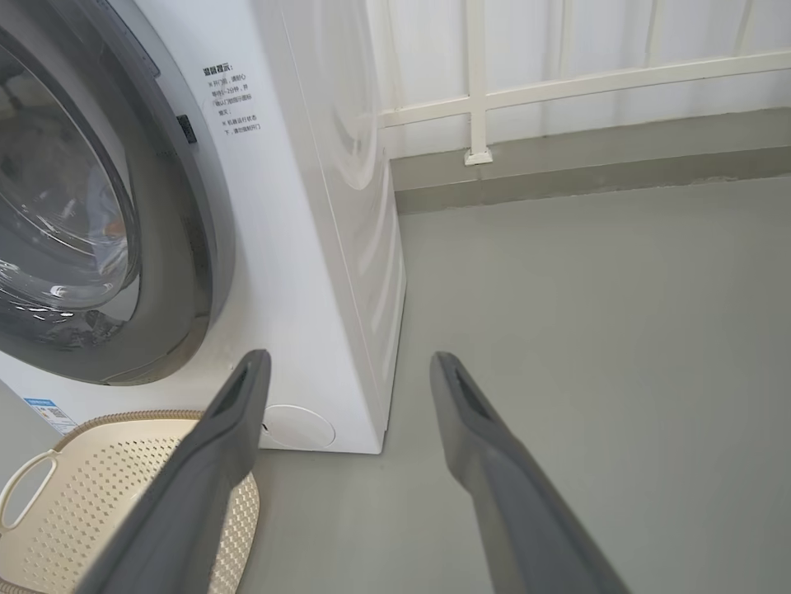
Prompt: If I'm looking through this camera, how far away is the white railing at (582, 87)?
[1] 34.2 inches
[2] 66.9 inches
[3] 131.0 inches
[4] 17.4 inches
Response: 1

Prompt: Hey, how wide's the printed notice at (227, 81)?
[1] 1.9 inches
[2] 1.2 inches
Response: 2

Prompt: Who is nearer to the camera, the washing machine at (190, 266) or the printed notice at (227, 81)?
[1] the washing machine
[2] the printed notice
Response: 2

